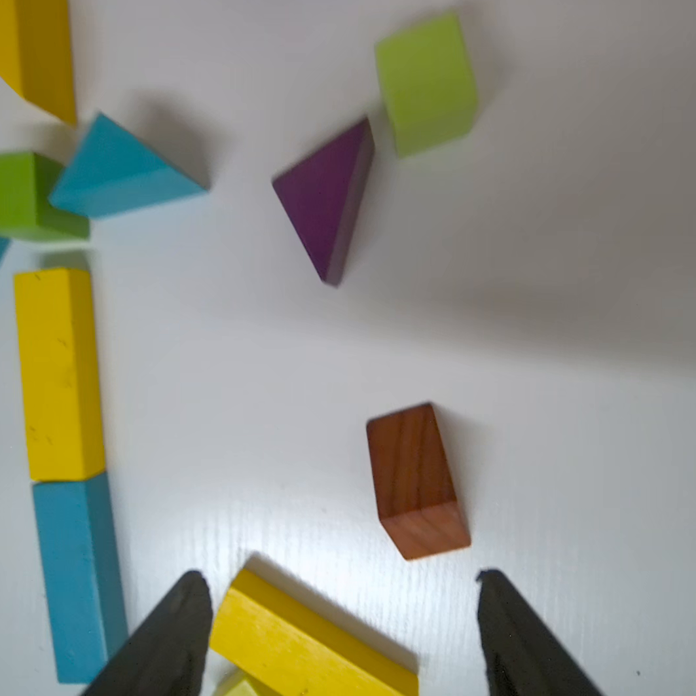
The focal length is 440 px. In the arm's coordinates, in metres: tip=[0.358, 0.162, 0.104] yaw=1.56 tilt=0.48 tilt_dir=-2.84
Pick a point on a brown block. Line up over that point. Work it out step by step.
Brown block: at (420, 515)
Where the gripper would land: (368, 482)
Offset right in the picture ~ 0.020 m
Offset up in the picture ~ -0.008 m
Picture right, in the arm's axes = (cos(yaw), sin(yaw)) = (cos(1.56), sin(1.56)) = (0.011, 1.000)
Picture up, in the arm's axes = (-sin(yaw), cos(yaw)) = (-1.000, 0.011)
Move = offset right * picture right + offset up * picture up = 0.020 * (0.011, 1.000) + (-0.008) * (-1.000, 0.011) = (0.008, 0.020) m
New position = tip + move = (0.358, 0.162) + (0.008, 0.020) = (0.366, 0.182) m
Distance to move = sqrt(0.008**2 + 0.020**2) = 0.022 m
Lined up to begin with (within 0.02 m)? 0.022 >= 0.02, so no
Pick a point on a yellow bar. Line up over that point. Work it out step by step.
Yellow bar: at (54, 294)
Where the gripper would land: (368, 482)
Offset right in the picture ~ -0.144 m
Offset up in the picture ~ 0.071 m
Picture right, in the arm's axes = (cos(yaw), sin(yaw)) = (cos(1.56), sin(1.56)) = (0.011, 1.000)
Picture up, in the arm's axes = (-sin(yaw), cos(yaw)) = (-1.000, 0.011)
Move = offset right * picture right + offset up * picture up = -0.144 * (0.011, 1.000) + 0.071 * (-1.000, 0.011) = (-0.073, -0.143) m
New position = tip + move = (0.358, 0.162) + (-0.073, -0.143) = (0.285, 0.019) m
Distance to move = sqrt((-0.073)**2 + (-0.143)**2) = 0.161 m
Lined up to begin with (within 0.02 m)? 0.161 >= 0.02, so no
